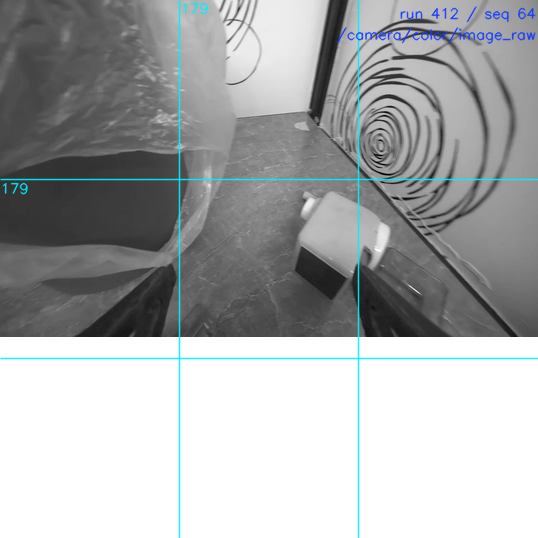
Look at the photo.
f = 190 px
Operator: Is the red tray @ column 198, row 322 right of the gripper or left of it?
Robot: left
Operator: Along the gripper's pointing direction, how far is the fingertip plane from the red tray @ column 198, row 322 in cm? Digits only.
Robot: 2.7
